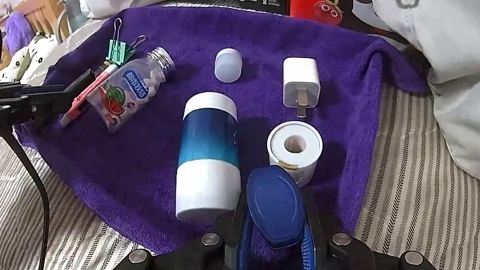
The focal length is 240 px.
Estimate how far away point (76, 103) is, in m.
0.179
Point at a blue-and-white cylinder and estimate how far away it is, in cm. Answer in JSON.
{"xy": [209, 156], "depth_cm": 11.7}
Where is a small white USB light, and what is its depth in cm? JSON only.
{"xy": [228, 65], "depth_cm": 18.5}
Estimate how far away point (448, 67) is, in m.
0.119
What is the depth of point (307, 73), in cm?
16.4
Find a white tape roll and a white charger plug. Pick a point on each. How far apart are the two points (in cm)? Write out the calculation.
White tape roll: pixel (294, 148), depth ≈ 13.4 cm
White charger plug: pixel (301, 85), depth ≈ 16.2 cm
Gap across the image ≈ 4.3 cm
Depth gap = 16.2 − 13.4 = 2.8 cm
Total distance = √(gap across the image² + depth gap²) = √(4.3² + 2.8²) = 5.1 cm
